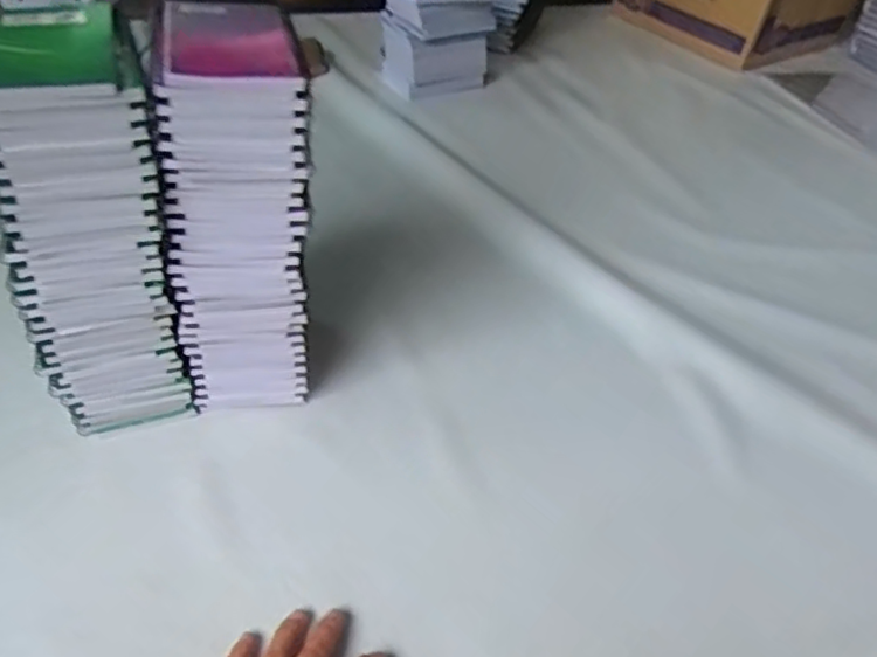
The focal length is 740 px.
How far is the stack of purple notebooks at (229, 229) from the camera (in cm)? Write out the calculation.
Endpoints: (229, 2), (229, 408)
Actual size ~ 31.0 cm
Size in pixels = 408 - 2 = 406 px
Distance from the camera = focal length * actual size / size in pixels = 740 * 31.0 / 406 = 56.5 cm
